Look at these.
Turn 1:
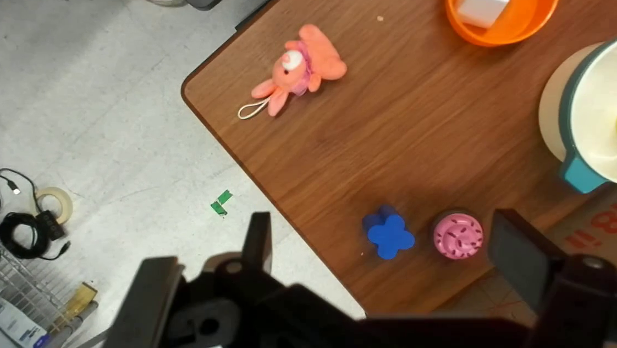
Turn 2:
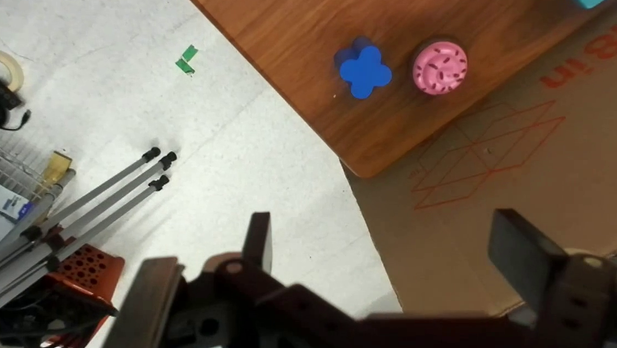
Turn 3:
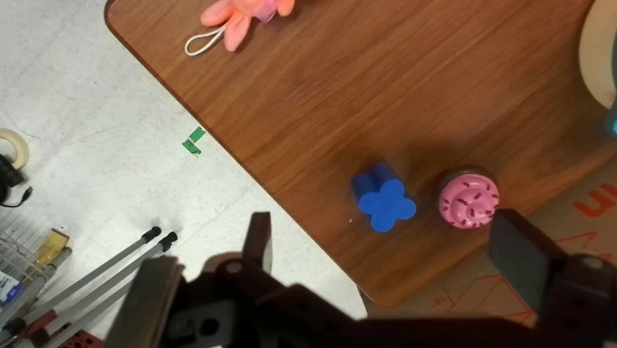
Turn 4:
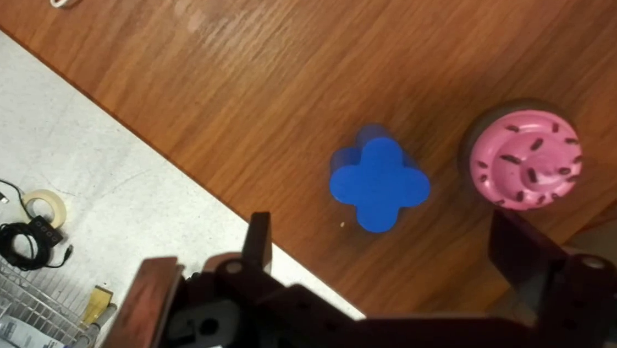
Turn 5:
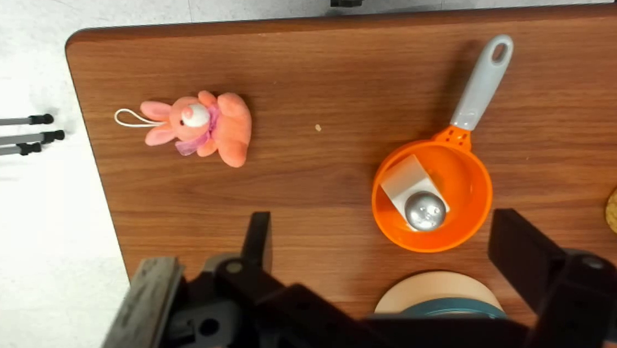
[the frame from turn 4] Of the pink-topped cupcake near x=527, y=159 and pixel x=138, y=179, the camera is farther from pixel x=138, y=179.
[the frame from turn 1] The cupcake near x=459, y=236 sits 0.36m from the camera.
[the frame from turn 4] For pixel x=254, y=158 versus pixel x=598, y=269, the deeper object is pixel x=254, y=158.
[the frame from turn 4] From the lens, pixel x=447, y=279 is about 0.23m away.
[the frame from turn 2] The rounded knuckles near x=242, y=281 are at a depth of 0.11m.
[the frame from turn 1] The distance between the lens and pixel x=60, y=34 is 1.07m.
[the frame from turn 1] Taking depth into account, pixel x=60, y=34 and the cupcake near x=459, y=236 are 1.15m apart.
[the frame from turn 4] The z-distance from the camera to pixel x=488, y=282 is 0.23m.
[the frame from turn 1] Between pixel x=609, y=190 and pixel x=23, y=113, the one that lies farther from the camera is pixel x=23, y=113.
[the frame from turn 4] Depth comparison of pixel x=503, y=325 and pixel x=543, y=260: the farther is pixel x=543, y=260.
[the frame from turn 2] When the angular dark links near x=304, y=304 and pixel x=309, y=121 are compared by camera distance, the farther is pixel x=309, y=121.
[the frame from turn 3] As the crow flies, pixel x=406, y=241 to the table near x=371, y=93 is 0.13m.
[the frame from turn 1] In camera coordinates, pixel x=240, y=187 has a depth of 1.14m.
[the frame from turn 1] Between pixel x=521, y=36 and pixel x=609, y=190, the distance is 0.20m.
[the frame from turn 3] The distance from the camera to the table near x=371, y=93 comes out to 0.30m.
